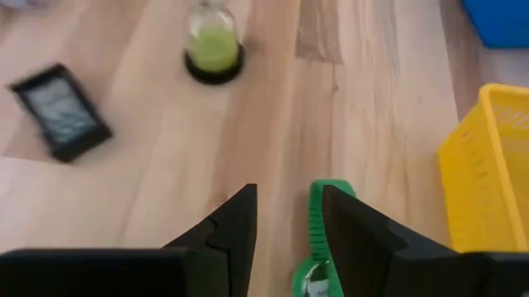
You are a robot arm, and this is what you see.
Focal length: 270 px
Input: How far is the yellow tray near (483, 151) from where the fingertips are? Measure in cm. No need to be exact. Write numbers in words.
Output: Eleven centimetres
